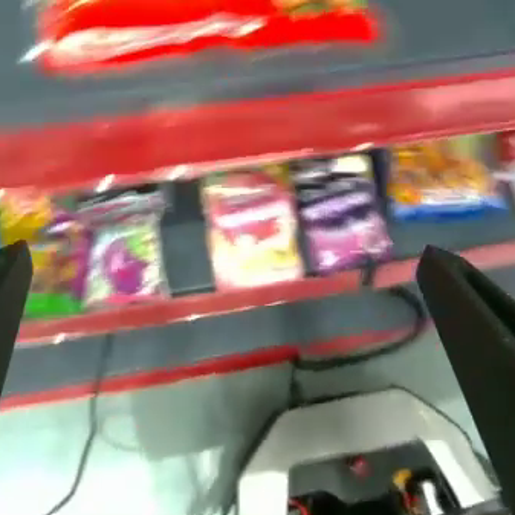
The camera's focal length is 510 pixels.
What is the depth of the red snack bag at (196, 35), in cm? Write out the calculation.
Real size ≈ 18.2 cm
Edge pixels: (40, 35), (378, 35)
Apparent size = 378 - 40 = 338 px
Distance from the camera = focal length · real size / apparent size = 510 · 18.2 / 338 = 27.5 cm
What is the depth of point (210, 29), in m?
0.26
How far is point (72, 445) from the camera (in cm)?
108.7
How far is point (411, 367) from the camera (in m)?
1.12
